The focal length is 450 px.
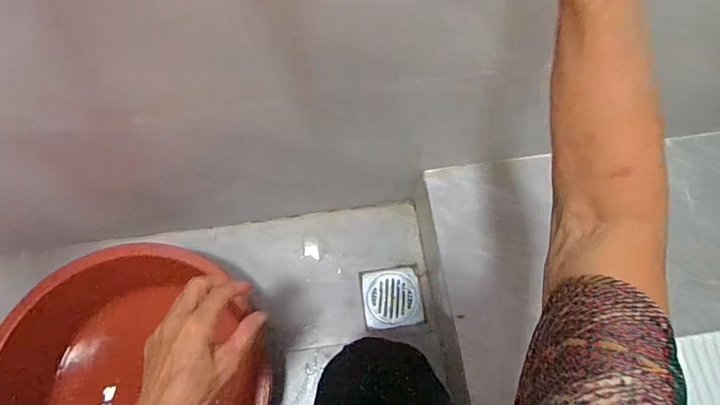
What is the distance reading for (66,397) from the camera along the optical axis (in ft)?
2.222

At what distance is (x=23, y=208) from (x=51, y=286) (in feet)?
0.610

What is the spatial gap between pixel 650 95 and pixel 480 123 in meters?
0.389

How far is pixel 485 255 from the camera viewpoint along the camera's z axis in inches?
26.10

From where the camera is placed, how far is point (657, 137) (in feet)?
0.884

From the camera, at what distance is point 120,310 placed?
2.434 ft

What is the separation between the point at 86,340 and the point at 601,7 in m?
0.795

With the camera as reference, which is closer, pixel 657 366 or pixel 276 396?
pixel 657 366

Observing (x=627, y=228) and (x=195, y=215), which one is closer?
(x=627, y=228)

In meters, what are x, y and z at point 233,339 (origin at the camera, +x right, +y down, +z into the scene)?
(-0.109, 0.118, 0.390)

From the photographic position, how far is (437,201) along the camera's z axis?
690mm

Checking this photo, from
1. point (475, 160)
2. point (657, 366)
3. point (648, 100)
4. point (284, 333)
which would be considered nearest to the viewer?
point (657, 366)

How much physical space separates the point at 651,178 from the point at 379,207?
551 millimetres

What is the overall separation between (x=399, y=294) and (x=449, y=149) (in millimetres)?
265

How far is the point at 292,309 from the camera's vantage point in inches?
30.51

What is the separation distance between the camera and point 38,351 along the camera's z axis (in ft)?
2.143

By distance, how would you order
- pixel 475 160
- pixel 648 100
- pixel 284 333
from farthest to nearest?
1. pixel 284 333
2. pixel 475 160
3. pixel 648 100

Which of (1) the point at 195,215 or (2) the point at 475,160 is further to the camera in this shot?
(1) the point at 195,215

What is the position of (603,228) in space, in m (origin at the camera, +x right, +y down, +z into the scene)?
(0.151, 0.016, 0.279)

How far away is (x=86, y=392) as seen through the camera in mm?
699

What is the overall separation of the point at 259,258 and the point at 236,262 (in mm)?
40

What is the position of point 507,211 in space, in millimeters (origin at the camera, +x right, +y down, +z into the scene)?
(212, 12, 643)

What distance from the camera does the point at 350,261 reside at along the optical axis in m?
0.794
